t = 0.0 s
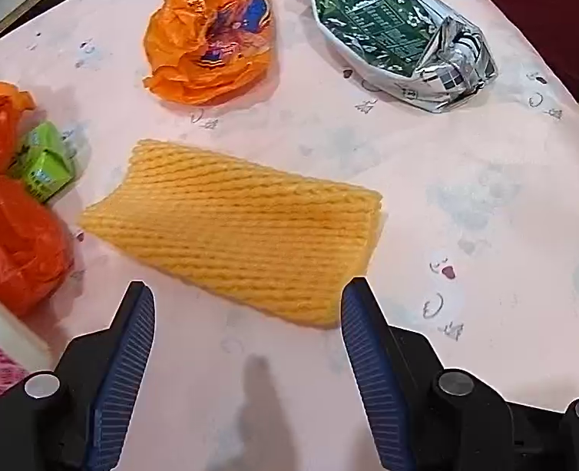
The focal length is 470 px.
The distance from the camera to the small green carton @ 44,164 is 24.8 cm.
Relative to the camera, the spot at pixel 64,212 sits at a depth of 25.9 cm.
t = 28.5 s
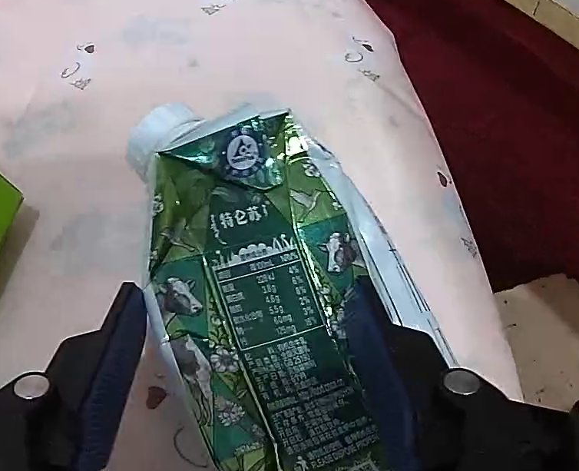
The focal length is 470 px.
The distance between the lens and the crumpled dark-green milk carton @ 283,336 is 12.0 cm.
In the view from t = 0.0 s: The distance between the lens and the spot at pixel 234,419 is 17.7 cm.
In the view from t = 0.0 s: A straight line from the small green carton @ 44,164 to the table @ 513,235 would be 24.6 cm long.
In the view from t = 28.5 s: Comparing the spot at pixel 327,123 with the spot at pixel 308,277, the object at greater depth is the spot at pixel 327,123.
